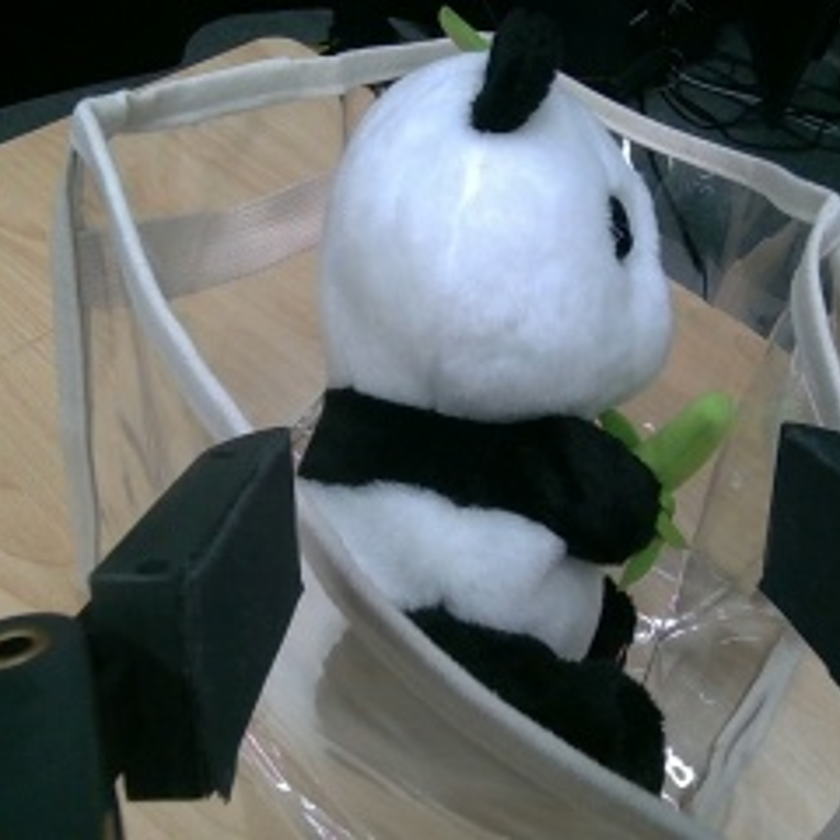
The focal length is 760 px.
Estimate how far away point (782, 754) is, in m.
0.305
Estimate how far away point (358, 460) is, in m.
0.199
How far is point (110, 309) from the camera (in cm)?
21.0
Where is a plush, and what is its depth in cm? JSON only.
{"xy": [491, 274], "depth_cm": 17.8}
